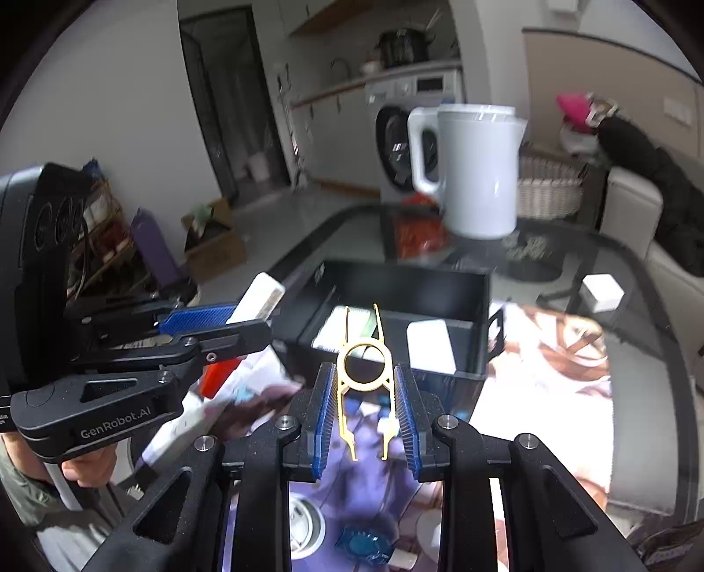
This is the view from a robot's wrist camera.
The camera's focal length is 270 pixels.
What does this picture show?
A black gripper holds a yellow tong-like object over a cluttered glass table, with a second gripper at the left and a home interior behind.
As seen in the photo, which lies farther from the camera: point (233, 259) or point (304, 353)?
point (233, 259)
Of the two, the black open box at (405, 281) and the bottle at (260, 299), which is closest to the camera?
bottle
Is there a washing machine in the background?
Yes, there is.
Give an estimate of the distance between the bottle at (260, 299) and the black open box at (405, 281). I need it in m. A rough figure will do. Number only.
0.16
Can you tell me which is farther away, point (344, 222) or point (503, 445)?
point (344, 222)
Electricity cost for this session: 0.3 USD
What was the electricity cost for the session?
The electricity cost for the session was 0.3 USD.
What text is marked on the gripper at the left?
GenRobot.AI
